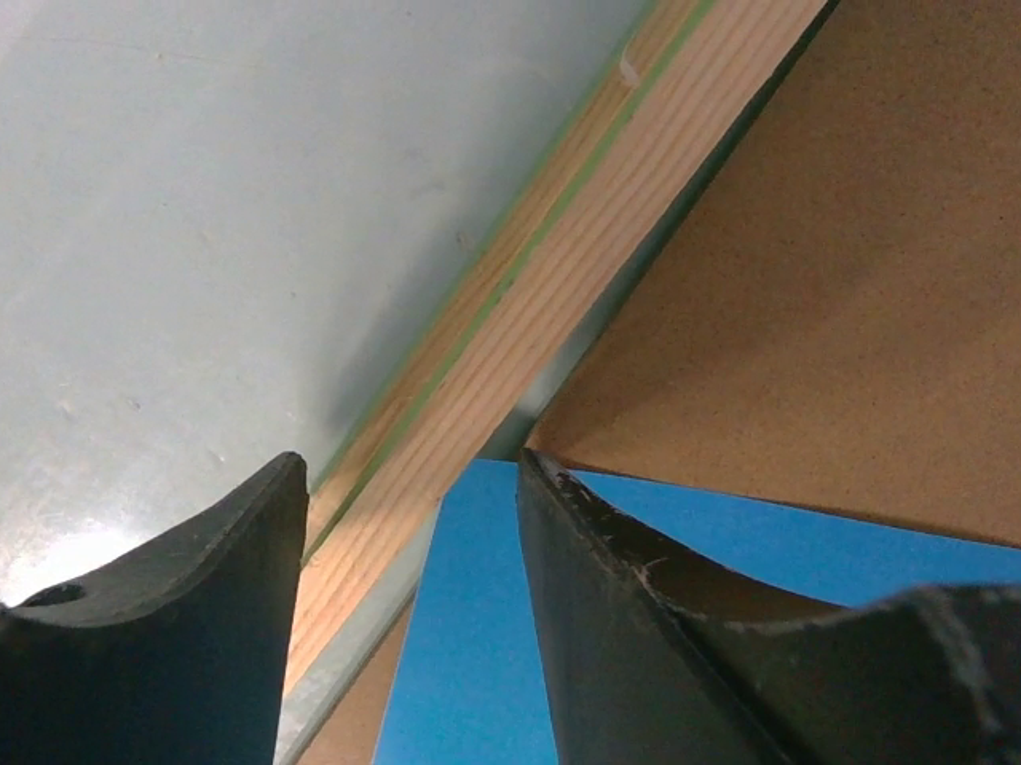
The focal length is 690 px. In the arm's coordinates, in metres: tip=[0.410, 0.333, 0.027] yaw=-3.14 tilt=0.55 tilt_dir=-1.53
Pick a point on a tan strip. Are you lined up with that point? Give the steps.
Tan strip: pixel (747, 32)
Spot straight below the gripper: (410, 464)
Offset right in the picture ~ 0.053 m
Offset up in the picture ~ 0.083 m
Picture right, in the arm's axes = (cos(yaw), sin(yaw)) = (cos(-3.14), sin(-3.14)) = (-1.000, -0.002)
Picture up, in the arm's axes = (-sin(yaw), cos(yaw)) = (0.002, -1.000)
Move = offset right * picture right + offset up * picture up = 0.053 * (-1.000, -0.002) + 0.083 * (0.002, -1.000) = (-0.053, -0.083) m
Target = tip + move = (0.410, 0.333) + (-0.053, -0.083) = (0.357, 0.250) m
Length of the move = sqrt((-0.053)**2 + (-0.083)**2) = 0.098 m
Lined up (within 0.02 m)? 0.098 >= 0.02, so no
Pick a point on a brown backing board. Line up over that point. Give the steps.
Brown backing board: pixel (831, 367)
Spot straight below the gripper: (410, 464)
Offset right in the picture ~ 0.091 m
Offset up in the picture ~ 0.021 m
Picture right, in the arm's axes = (cos(yaw), sin(yaw)) = (cos(-3.14), sin(-3.14)) = (-1.000, -0.002)
Picture up, in the arm's axes = (-sin(yaw), cos(yaw)) = (0.002, -1.000)
Move = offset right * picture right + offset up * picture up = 0.091 * (-1.000, -0.002) + 0.021 * (0.002, -1.000) = (-0.091, -0.021) m
Target = tip + move = (0.410, 0.333) + (-0.091, -0.021) = (0.319, 0.312) m
Length of the move = sqrt((-0.091)**2 + (-0.021)**2) = 0.093 m
Already lined up (within 0.02 m)? 0.093 >= 0.02, so no
